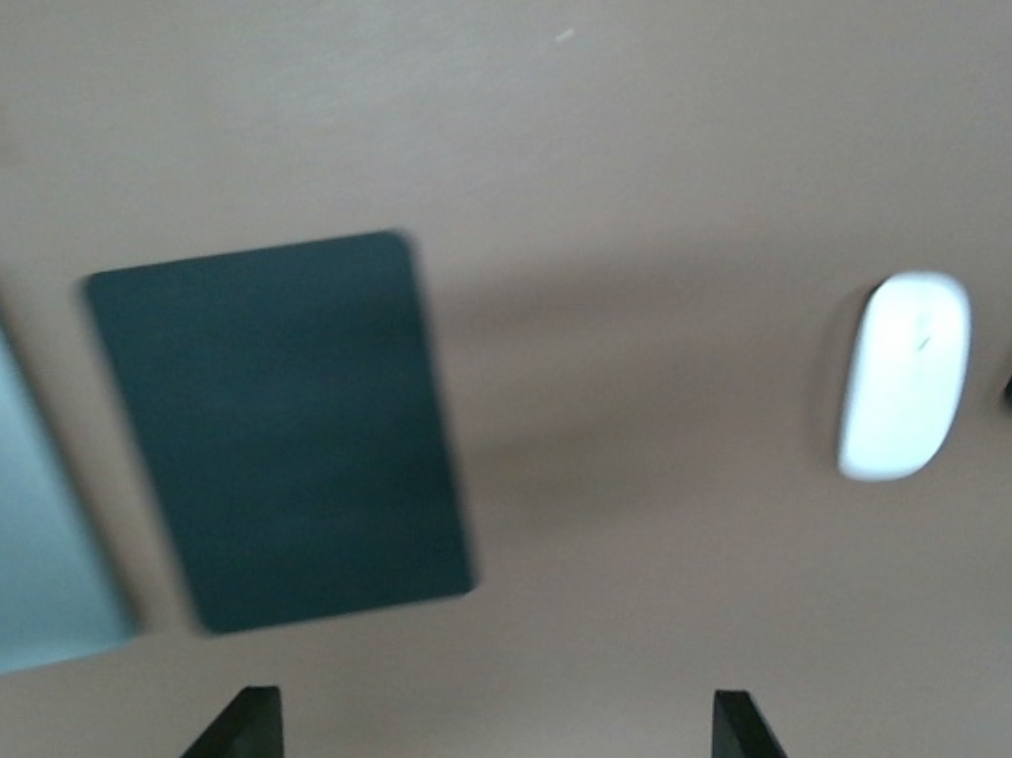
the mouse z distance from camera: 39 centimetres.
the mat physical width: 16 centimetres.
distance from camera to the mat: 38 centimetres.
